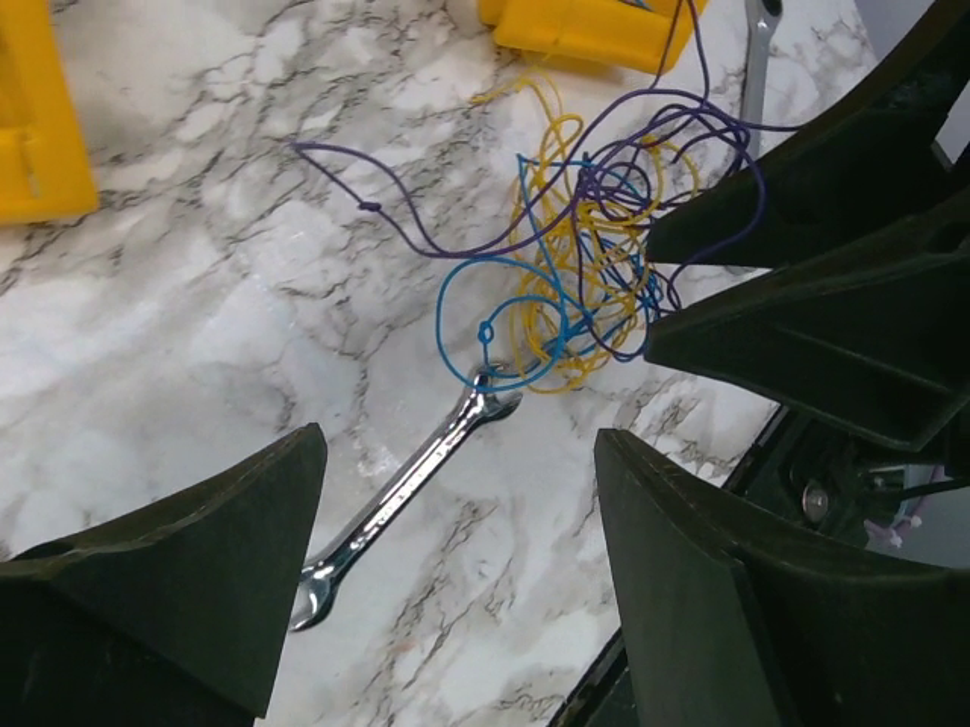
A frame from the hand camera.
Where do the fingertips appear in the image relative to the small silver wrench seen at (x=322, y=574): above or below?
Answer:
The fingertips appear above the small silver wrench seen at (x=322, y=574) in the image.
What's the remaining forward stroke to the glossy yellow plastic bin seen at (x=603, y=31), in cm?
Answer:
About 24.7 centimeters, forward only.
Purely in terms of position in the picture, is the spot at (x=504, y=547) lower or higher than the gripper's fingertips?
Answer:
The spot at (x=504, y=547) is lower in the picture.
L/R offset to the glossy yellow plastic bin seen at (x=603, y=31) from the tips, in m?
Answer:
Best guess: 0.066 meters right.
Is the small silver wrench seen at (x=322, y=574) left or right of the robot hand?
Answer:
Left.
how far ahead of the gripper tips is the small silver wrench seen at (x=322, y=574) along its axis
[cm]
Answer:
Looks like 1.0 centimeters.
